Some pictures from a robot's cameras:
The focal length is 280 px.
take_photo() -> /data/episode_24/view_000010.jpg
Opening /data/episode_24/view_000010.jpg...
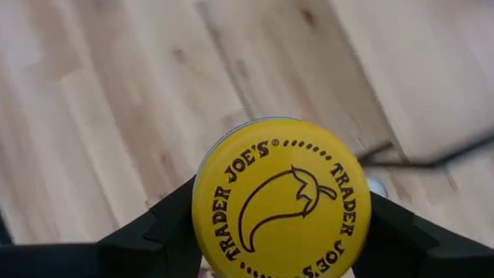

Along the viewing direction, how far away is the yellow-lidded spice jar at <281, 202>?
about 72 millimetres
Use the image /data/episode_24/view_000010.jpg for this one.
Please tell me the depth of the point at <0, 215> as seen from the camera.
about 383 millimetres
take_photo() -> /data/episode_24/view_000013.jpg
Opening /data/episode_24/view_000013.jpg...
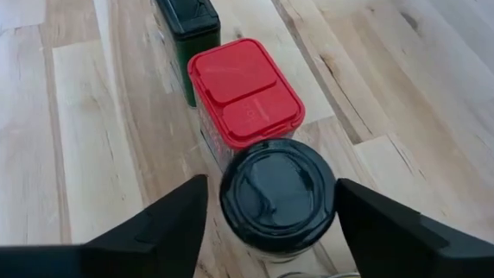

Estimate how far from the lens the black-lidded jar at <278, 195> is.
about 102 millimetres
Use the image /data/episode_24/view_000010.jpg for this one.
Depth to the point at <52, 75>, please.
about 394 millimetres
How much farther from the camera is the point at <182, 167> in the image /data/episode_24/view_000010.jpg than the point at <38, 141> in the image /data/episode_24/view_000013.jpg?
165 millimetres
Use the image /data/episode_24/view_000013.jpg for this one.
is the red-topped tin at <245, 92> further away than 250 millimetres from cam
no
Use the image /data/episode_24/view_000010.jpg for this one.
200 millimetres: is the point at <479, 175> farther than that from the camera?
yes
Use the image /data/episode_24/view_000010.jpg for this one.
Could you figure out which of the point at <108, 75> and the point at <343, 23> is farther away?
the point at <108, 75>
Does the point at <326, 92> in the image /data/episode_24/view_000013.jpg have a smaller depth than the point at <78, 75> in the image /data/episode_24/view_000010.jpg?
yes
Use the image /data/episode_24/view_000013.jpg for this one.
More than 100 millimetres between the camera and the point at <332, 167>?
yes
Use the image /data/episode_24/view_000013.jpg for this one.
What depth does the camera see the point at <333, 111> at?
about 246 millimetres
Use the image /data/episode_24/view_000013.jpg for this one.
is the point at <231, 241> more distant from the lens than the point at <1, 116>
no
